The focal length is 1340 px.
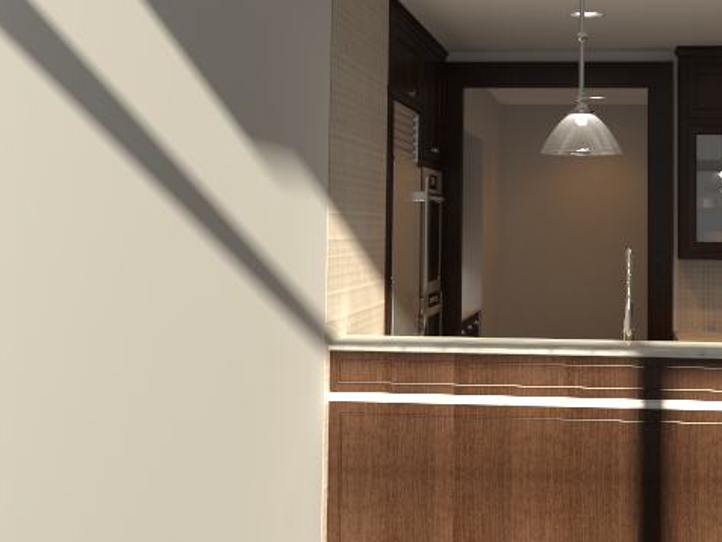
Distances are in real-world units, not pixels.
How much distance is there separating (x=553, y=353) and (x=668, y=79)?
3623mm

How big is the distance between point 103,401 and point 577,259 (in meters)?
9.09

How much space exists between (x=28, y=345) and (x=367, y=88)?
3334mm

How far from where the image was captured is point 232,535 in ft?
12.5

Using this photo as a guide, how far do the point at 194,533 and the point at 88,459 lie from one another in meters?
0.77

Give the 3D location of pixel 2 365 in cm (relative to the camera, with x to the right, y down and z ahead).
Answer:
(-61, 16, 238)

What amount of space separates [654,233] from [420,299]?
1661 mm

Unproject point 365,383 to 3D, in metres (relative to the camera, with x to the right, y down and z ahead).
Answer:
(0.02, 0.41, 5.00)

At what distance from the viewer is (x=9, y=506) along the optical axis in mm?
2433

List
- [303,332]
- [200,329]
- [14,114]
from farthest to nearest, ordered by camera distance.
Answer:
[303,332] → [200,329] → [14,114]

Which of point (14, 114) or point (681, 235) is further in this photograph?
point (681, 235)

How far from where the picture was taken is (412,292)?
7.00 m

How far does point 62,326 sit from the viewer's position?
103 inches

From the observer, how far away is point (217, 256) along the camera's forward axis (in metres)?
3.59

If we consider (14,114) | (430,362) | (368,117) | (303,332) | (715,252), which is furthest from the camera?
(715,252)

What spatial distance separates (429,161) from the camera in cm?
758

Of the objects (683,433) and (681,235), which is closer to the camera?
(683,433)

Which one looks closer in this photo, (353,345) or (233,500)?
(233,500)

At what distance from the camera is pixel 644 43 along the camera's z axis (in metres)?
7.56

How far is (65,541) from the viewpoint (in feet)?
8.80

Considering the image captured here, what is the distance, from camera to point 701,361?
4.77 m

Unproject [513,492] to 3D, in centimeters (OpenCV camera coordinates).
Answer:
(56, 80, 492)

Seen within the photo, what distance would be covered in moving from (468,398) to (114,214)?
7.62 feet
